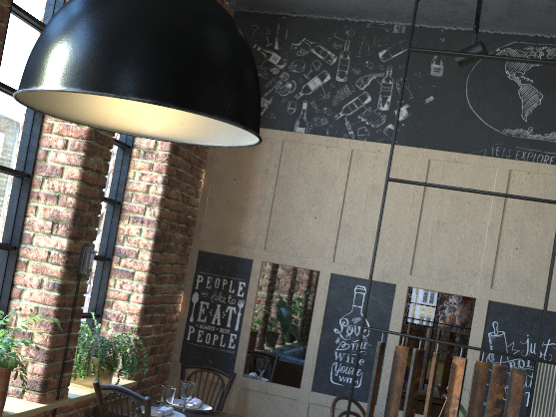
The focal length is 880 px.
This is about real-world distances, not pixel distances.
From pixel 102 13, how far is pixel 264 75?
438 centimetres

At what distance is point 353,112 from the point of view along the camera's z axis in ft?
19.2

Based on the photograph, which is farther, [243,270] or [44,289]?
[243,270]

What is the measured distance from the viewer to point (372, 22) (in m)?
5.86

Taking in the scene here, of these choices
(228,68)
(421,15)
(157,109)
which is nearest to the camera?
(228,68)

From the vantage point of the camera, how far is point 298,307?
227 inches

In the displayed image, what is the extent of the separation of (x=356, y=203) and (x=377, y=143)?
41 cm

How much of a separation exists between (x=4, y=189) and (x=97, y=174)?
0.49 metres

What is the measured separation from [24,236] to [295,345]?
7.55ft

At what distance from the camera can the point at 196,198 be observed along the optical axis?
5876mm

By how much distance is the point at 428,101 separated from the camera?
5770 mm

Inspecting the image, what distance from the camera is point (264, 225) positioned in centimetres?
585

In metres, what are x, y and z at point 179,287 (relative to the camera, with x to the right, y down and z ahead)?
(-0.65, 0.52, 5.78)

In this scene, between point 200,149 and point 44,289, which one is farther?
point 200,149

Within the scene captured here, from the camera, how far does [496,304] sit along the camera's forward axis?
556cm

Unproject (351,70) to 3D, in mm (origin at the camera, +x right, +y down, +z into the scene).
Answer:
(475, -907, 5877)

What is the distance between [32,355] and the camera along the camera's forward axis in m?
3.93

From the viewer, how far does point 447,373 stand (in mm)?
5568

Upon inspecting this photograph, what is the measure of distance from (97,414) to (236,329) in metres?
1.46

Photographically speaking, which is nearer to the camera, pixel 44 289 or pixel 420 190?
pixel 44 289

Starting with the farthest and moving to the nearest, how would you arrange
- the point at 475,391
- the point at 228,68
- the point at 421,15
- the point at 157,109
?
1. the point at 421,15
2. the point at 475,391
3. the point at 157,109
4. the point at 228,68

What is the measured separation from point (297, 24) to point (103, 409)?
9.72ft

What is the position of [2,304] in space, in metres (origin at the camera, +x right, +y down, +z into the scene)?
(-1.27, 0.45, 3.96)
